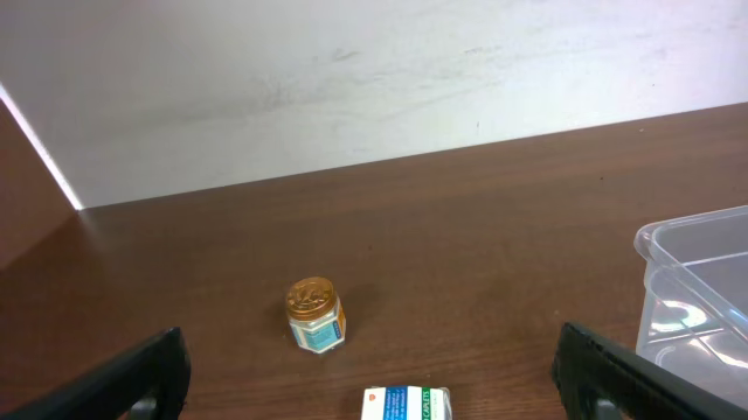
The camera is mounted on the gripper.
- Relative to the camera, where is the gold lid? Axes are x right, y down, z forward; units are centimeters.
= (-4.9, 6.6, 29.0)
